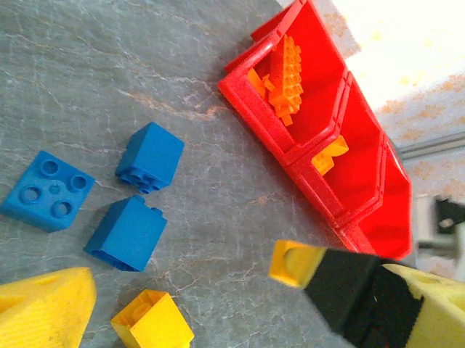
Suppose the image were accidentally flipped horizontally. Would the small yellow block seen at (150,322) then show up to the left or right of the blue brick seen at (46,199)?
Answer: left
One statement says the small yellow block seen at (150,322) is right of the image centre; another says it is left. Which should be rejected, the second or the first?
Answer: the first
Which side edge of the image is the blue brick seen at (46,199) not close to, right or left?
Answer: right
